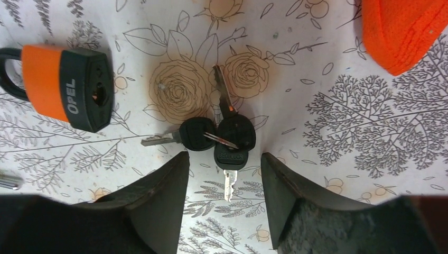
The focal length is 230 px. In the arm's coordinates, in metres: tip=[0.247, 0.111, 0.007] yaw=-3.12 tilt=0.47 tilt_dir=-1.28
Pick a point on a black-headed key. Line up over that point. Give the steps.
Black-headed key: at (187, 136)
Spot straight below the gripper: (224, 157)
Offset right in the picture ≈ -0.024 m
Offset up in the picture ≈ 0.015 m
Picture right, in the arm's axes = (cos(yaw), sin(yaw)) = (cos(-3.12), sin(-3.12)) = (-1.000, -0.022)
Picture up, in the arm's axes = (-sin(yaw), cos(yaw)) = (0.022, -1.000)
Move = offset right × picture right + offset up × picture up = -0.024 × (-1.000, -0.022) + 0.015 × (0.022, -1.000) = (0.024, -0.014) m
Goal = tip + move = (0.247, 0.111) + (0.024, -0.014) = (0.271, 0.097) m
Length of the move = √(0.024² + (-0.014)²) = 0.028 m
Already lined up (within 0.02 m)? 0.028 ≥ 0.02, so no
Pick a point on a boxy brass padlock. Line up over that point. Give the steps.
Boxy brass padlock: at (67, 92)
Spot straight below the gripper: (224, 157)
Offset right in the picture ≈ -0.081 m
Offset up in the picture ≈ 0.048 m
Picture right, in the arm's axes = (cos(yaw), sin(yaw)) = (cos(-3.12), sin(-3.12)) = (-1.000, -0.022)
Picture up, in the arm's axes = (-sin(yaw), cos(yaw)) = (0.022, -1.000)
Move = offset right × picture right + offset up × picture up = -0.081 × (-1.000, -0.022) + 0.048 × (0.022, -1.000) = (0.082, -0.046) m
Goal = tip + move = (0.247, 0.111) + (0.082, -0.046) = (0.329, 0.065) m
Length of the move = √(0.082² + (-0.046)²) = 0.094 m
Already lined up (within 0.02 m)? 0.094 ≥ 0.02, so no
